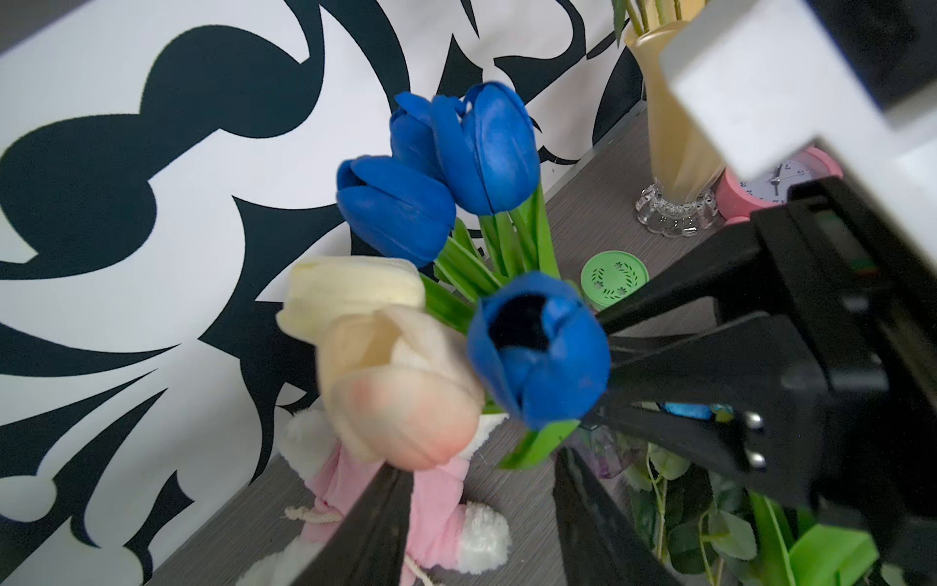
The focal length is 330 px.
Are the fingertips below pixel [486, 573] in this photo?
No

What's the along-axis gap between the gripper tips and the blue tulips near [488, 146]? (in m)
Approx. 0.059 m

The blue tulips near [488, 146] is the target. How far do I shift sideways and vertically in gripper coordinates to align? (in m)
0.004 m to the right, 0.076 m up

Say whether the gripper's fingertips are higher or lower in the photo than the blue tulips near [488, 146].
Lower

